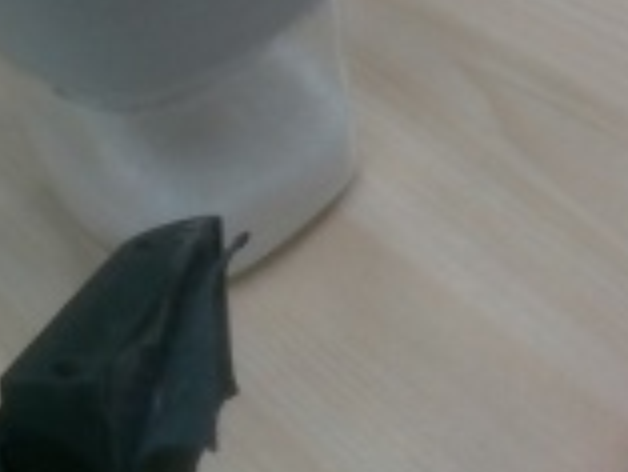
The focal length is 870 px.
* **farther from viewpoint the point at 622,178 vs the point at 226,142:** The point at 622,178
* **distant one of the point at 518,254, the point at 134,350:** The point at 518,254
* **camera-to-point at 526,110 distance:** 0.262 m
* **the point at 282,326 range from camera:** 0.223 m
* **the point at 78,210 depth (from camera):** 0.240 m
